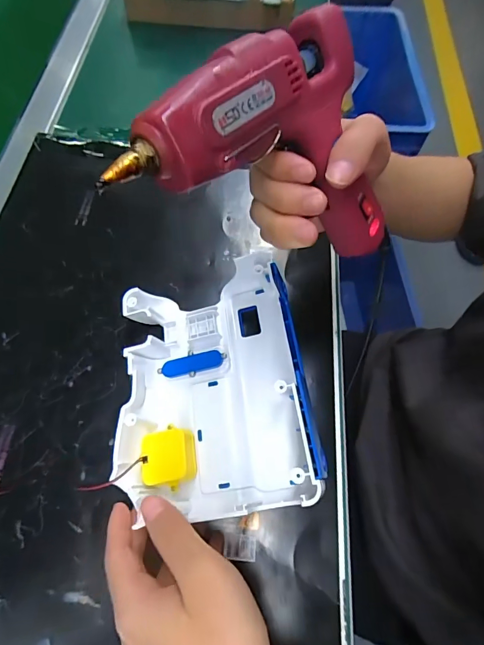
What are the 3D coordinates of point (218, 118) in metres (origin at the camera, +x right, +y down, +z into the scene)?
(-0.010, -0.085, 0.153)

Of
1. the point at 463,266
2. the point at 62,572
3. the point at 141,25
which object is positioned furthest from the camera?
the point at 463,266

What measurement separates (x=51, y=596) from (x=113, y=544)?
7.9 centimetres

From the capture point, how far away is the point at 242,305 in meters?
0.350

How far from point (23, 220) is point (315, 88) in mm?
344

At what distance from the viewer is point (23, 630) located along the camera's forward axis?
26.9 cm

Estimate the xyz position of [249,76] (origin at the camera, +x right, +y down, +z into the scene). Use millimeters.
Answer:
(3, -109, 162)

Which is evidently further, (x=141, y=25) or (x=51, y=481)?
(x=141, y=25)

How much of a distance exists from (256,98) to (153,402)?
0.242 metres

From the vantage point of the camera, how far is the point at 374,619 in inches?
16.89

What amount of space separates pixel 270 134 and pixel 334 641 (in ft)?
1.066

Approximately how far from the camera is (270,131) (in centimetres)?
17.7

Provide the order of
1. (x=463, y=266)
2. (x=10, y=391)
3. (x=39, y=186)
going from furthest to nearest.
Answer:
1. (x=463, y=266)
2. (x=39, y=186)
3. (x=10, y=391)

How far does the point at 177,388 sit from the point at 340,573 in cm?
18.1

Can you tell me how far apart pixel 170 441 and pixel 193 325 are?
9.8 centimetres

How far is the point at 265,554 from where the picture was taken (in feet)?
0.965

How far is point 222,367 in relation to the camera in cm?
32.5

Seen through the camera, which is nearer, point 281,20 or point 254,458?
point 254,458

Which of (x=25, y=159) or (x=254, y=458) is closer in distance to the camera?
(x=254, y=458)

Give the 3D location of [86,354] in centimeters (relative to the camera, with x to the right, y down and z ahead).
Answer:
(-14.0, 2.7, 34.7)

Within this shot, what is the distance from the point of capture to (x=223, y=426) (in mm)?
310

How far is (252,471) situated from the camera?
11.61 inches

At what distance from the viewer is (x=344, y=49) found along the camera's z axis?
0.200 metres
